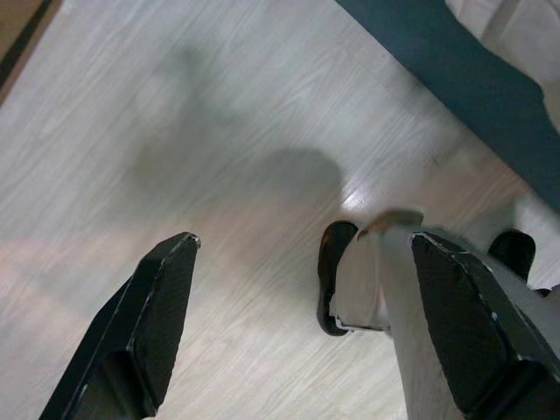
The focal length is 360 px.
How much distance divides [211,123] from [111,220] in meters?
0.23

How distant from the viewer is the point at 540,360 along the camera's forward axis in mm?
64

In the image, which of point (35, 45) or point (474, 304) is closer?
point (474, 304)

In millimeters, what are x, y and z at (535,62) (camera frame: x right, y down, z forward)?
(211, -121, 293)

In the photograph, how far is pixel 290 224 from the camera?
0.58 meters

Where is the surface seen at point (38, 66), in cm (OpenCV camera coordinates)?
(-38.1, -22.2, 54.8)

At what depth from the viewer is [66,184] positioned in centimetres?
57.1

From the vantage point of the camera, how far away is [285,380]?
1.986 feet

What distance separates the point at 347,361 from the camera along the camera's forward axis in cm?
60.4

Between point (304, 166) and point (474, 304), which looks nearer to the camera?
point (474, 304)

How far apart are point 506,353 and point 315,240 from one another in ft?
1.70

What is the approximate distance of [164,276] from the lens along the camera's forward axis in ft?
0.27

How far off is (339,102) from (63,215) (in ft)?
1.58

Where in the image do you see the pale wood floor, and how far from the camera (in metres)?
(175,140), 0.562 metres

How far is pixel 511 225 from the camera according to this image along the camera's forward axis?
577mm

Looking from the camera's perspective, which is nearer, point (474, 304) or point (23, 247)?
point (474, 304)

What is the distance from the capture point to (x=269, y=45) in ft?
1.79

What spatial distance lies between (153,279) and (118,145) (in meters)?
0.55
